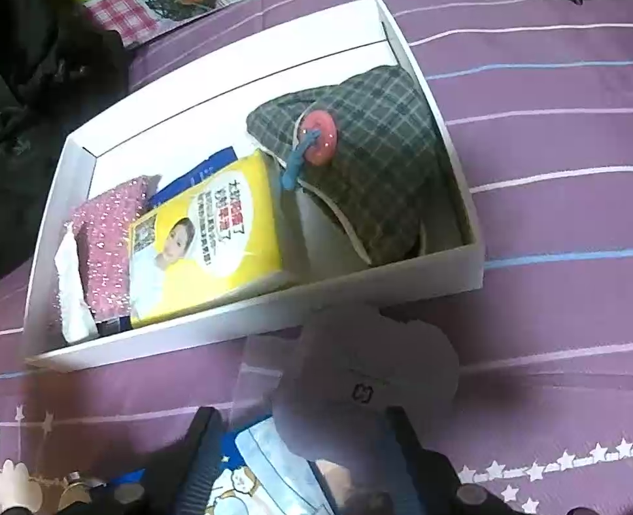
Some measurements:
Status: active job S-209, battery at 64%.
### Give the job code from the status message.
S-209

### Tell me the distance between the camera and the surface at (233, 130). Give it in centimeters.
25.8 centimetres

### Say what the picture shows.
An open white box holding a yellow package, a pink sparkly item and a dark plaid fabric item sits on a purple striped cloth, with gripper jaws at the bottom edge.

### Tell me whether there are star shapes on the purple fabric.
Yes, there are.

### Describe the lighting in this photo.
The light is uneven, with a bright upper area and dim shadows along the bottom.

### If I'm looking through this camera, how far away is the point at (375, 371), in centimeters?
13.7 centimetres

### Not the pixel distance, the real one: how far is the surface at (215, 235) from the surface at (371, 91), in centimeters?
9.5 centimetres

